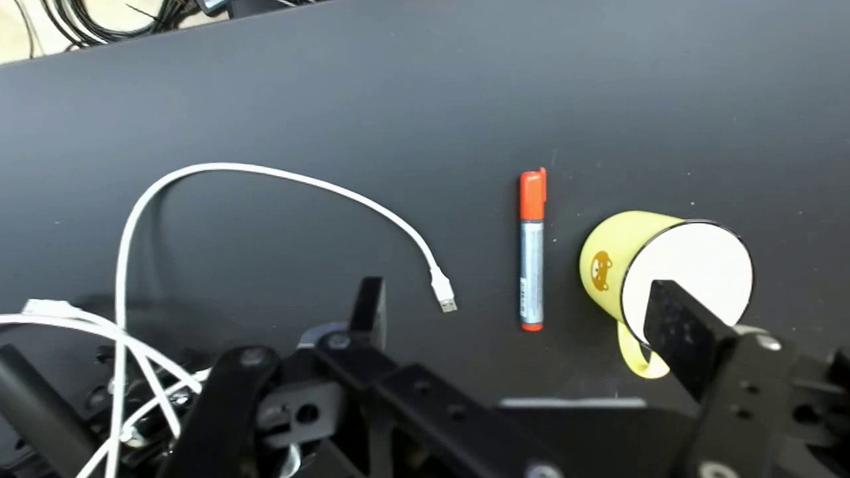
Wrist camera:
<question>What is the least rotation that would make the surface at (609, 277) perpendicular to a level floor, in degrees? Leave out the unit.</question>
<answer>4</answer>
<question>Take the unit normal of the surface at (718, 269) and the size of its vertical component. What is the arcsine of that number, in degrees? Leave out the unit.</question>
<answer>86</answer>
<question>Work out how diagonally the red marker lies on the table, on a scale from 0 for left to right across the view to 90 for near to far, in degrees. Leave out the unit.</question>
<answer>88</answer>
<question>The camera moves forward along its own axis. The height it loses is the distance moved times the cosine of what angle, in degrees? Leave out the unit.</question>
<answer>14</answer>
